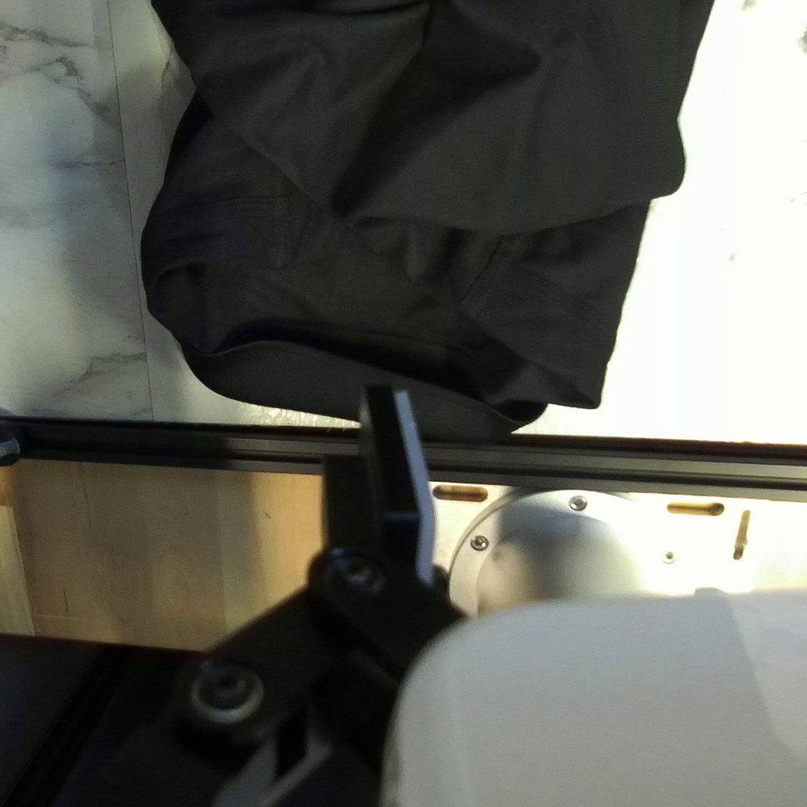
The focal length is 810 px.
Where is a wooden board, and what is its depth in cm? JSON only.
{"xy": [113, 553], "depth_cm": 50.6}
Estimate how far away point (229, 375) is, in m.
0.39
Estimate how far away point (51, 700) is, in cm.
73.7
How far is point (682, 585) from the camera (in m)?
0.43
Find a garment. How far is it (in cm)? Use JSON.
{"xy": [427, 149], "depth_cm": 33.3}
